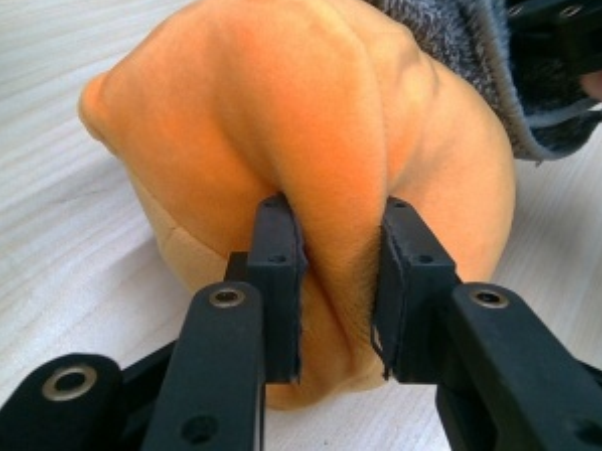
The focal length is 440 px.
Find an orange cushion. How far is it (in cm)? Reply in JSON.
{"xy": [290, 139], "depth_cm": 9.0}
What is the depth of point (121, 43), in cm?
24.6
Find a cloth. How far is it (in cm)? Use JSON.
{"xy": [462, 37], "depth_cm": 14.6}
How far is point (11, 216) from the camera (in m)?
0.166
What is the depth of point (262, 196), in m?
0.106
